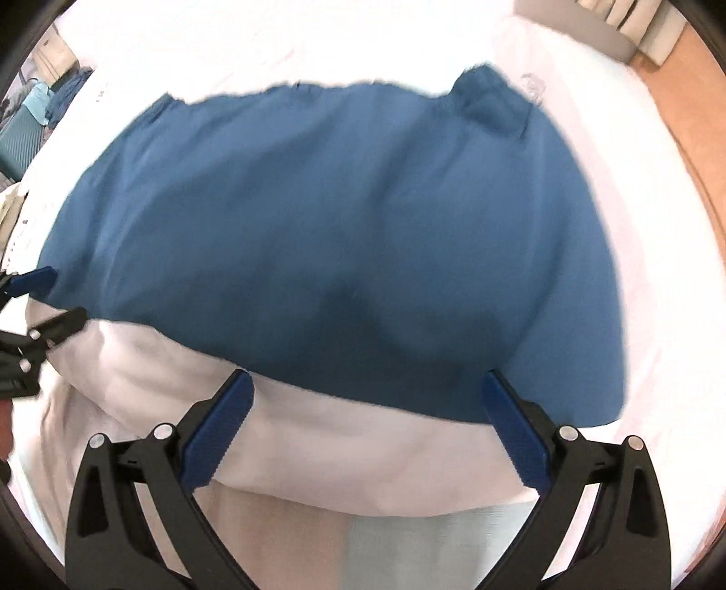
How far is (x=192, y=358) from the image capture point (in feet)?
0.439

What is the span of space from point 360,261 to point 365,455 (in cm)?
9.8

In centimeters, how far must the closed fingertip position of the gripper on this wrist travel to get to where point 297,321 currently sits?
4.6

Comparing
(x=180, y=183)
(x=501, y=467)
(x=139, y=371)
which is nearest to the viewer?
(x=501, y=467)

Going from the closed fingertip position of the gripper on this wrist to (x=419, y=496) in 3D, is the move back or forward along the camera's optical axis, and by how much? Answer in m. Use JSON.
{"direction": "back", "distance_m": 0.027}

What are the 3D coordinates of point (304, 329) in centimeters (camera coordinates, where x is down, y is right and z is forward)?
(1.6, -3.2, 13.7)

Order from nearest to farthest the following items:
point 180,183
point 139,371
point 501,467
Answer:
1. point 501,467
2. point 139,371
3. point 180,183

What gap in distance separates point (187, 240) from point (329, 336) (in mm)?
120

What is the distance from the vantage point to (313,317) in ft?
0.458

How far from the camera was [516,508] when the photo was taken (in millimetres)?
95

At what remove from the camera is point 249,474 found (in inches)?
4.27

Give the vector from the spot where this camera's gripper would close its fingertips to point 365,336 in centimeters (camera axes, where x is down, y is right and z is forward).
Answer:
(-1.7, -0.3, 0.6)

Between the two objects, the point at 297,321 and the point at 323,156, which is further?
the point at 323,156

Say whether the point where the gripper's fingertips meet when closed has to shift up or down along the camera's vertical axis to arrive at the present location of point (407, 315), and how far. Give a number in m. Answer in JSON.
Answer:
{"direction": "up", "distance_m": 0.027}

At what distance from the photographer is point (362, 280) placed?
146 millimetres

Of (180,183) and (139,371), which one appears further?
(180,183)

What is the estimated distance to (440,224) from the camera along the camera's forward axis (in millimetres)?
155

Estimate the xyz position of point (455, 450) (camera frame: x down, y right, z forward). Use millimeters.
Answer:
(72, 40, 113)

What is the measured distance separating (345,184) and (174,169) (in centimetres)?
15.8

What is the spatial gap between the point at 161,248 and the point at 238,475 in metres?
0.155

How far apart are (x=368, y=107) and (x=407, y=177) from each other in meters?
0.086

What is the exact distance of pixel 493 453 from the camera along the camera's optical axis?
4.34 inches

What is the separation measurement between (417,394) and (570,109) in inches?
17.32

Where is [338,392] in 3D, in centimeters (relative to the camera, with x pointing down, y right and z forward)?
(4.4, -1.4, 12.5)

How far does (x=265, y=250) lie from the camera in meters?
0.154

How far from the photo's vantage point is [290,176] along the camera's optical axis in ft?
0.566

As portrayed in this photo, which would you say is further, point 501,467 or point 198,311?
point 198,311
